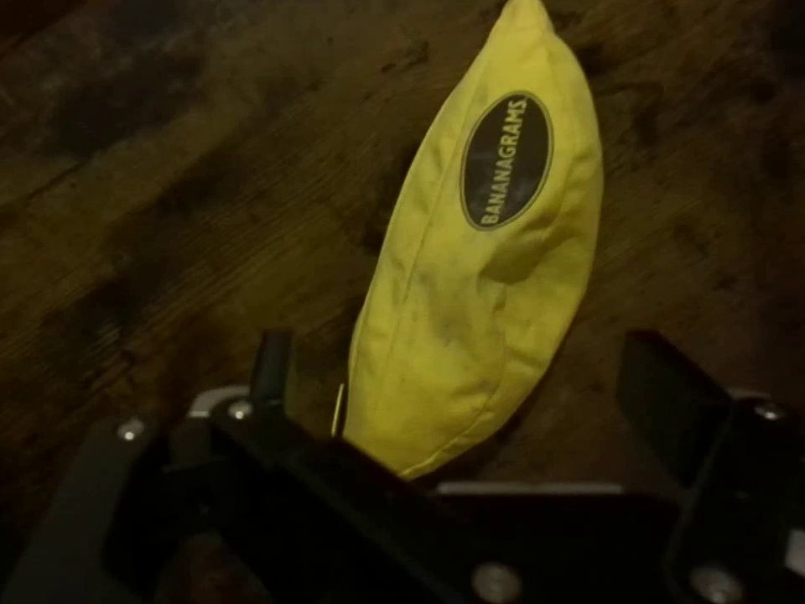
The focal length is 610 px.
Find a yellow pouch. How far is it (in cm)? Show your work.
Location: (489, 246)
Edges: (393, 212), (587, 277)
Apparent size = √((587 − 393)² + (277 − 212)²) = 205 px
True size ≈ 8.1 cm
Depth = focal length × true size ÷ apparent size = 610 × 8.1 ÷ 205 = 24.1 cm
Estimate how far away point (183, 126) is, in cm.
25.9
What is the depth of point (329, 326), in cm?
27.9
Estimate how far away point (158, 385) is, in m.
0.278
